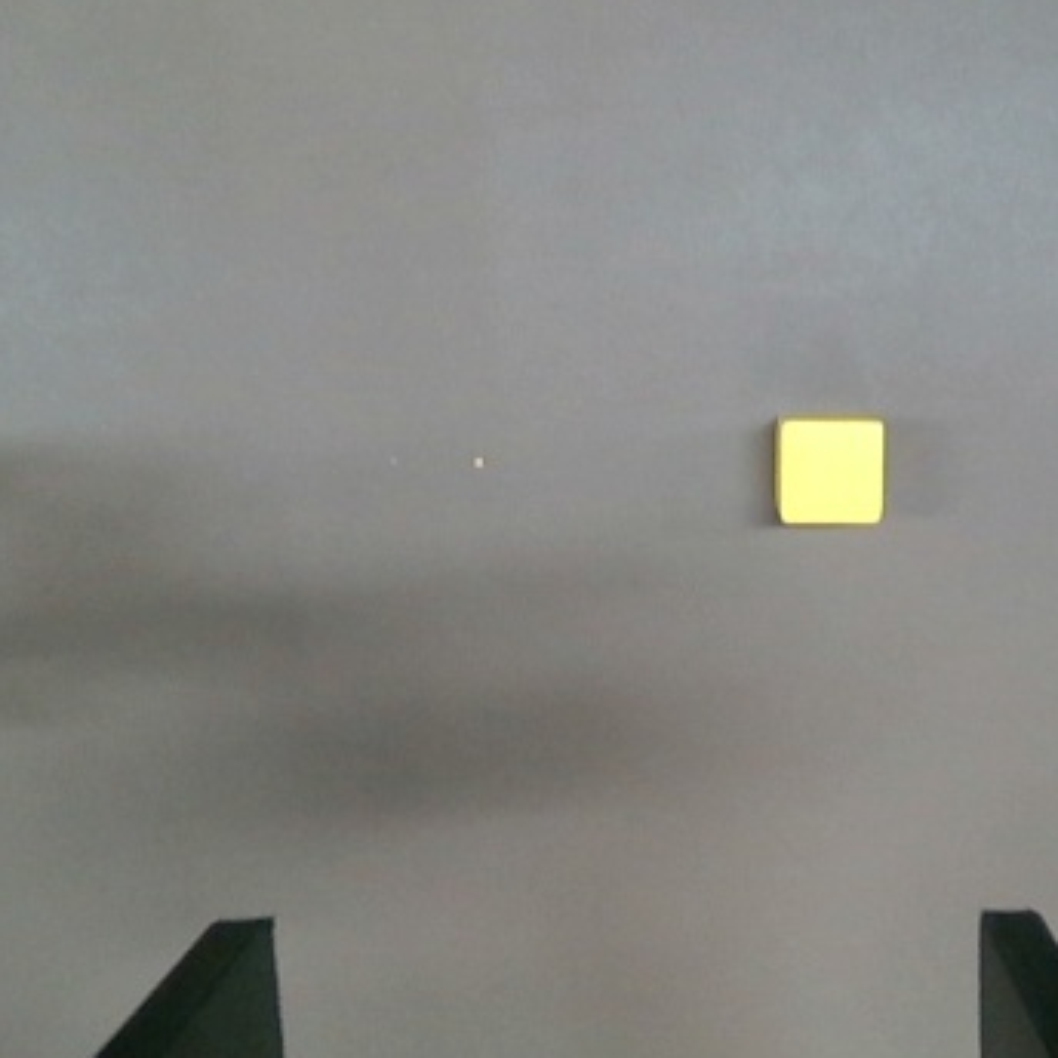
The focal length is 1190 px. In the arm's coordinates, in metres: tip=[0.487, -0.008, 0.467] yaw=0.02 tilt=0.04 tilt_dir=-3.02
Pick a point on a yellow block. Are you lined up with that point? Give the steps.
Yellow block: pixel (828, 453)
Where the gripper would land: (715, 509)
Offset right in the image ~ 0.057 m
Offset up in the image ~ 0.032 m
Image right, in the arm's axes = (cos(yaw), sin(yaw)) = (cos(0.02), sin(0.02)) = (1.000, 0.020)
Image up, in the arm's axes = (-sin(yaw), cos(yaw)) = (-0.020, 1.000)
Move = offset right * image right + offset up * image up = 0.057 * (1.000, 0.020) + 0.032 * (-0.020, 1.000) = (0.056, 0.033) m
New position = tip + move = (0.487, -0.008) + (0.056, 0.033) = (0.543, 0.025) m
Length of the move = sqrt(0.056**2 + 0.033**2) = 0.065 m
Lined up (within 0.02 m)? 0.065 >= 0.02, so no
